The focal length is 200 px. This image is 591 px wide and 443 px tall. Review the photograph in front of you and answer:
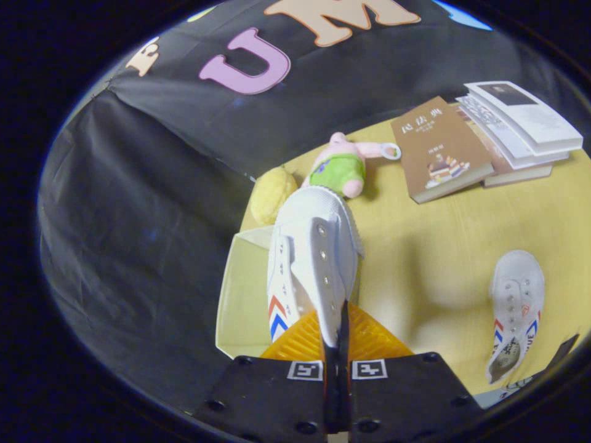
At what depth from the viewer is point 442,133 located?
0.920 feet

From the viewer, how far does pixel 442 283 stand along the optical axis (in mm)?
244

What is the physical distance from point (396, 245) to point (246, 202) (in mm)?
819

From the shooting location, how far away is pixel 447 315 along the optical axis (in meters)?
0.21

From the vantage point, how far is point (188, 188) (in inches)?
31.45

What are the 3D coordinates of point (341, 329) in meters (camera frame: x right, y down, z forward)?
(0.024, 0.073, 0.101)

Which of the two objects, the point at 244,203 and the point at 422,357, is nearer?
the point at 422,357

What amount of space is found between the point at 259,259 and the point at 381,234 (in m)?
0.26

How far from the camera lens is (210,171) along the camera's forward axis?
2.907 feet

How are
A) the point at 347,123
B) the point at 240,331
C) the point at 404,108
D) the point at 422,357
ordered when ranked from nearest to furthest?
the point at 422,357
the point at 240,331
the point at 404,108
the point at 347,123

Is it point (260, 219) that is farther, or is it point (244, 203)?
point (244, 203)

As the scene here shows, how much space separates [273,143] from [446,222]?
2.413 ft

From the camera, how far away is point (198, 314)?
2.248ft

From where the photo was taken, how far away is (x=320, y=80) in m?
0.50

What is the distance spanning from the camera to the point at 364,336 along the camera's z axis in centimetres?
8.9

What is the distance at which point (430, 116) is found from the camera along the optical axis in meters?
0.32

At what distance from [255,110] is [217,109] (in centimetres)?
17.0

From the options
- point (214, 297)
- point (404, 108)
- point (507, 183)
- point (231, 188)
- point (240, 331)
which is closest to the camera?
point (507, 183)

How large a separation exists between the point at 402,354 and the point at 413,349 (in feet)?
0.87

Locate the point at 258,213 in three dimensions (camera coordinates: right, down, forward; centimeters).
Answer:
(-10.6, -2.7, 57.4)

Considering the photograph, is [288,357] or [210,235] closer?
[288,357]

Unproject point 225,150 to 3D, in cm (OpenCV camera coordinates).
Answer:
(-33.9, -37.0, 84.4)

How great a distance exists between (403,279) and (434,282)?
0.06m
